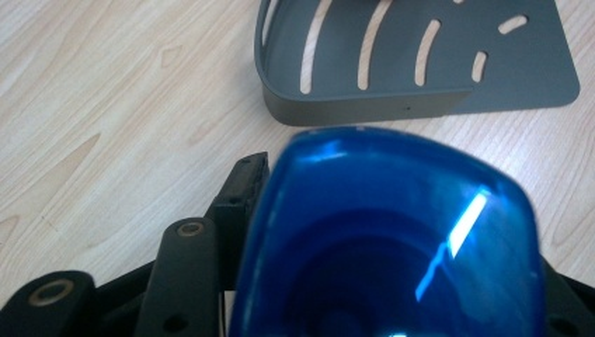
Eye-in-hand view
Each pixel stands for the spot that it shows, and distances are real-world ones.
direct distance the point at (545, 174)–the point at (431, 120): 8.2 cm.
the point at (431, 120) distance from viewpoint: 20.9 cm.
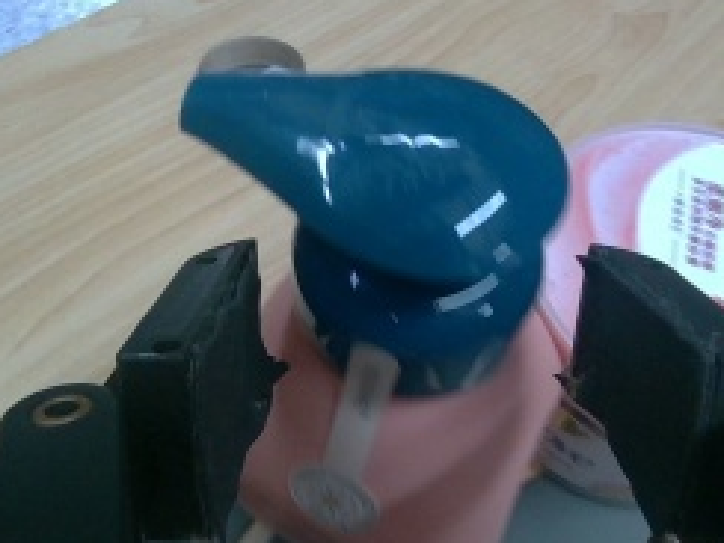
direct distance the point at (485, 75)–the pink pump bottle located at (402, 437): 23.8 cm.
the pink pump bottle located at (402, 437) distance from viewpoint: 10.5 cm.
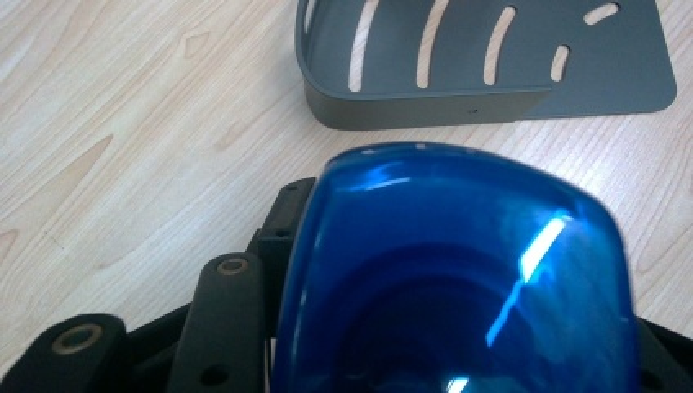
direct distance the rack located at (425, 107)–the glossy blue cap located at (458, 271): 13.0 cm.
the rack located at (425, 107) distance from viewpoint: 17.9 cm.
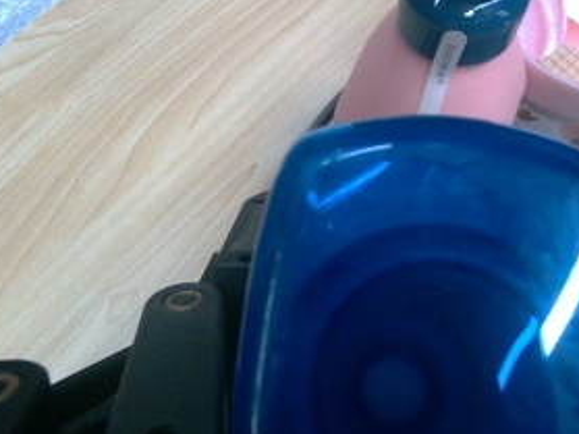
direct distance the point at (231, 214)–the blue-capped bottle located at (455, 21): 16.0 cm.
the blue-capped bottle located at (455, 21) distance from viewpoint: 12.2 cm.
